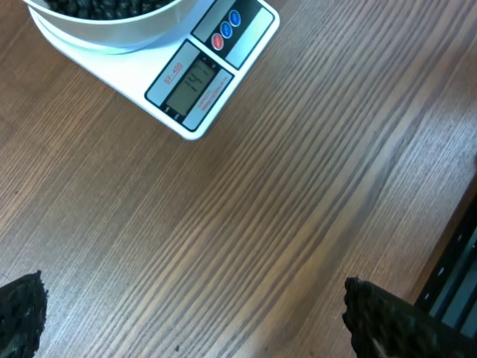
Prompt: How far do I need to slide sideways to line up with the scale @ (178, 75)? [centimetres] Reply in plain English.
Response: The arm's lateral step to align the jaws with the scale @ (178, 75) is 2.2 cm to the left.

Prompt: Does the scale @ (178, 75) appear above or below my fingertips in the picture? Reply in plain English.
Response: In the picture, the scale @ (178, 75) is above the fingertips.

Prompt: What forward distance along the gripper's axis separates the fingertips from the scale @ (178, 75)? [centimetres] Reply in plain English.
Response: Looking down the gripper's axis, the fingertips are behind the scale @ (178, 75) by 22.6 cm.

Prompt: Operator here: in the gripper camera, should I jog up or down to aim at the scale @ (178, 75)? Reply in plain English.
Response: In the wrist camera frame, the gripper points at the scale @ (178, 75) by going up.

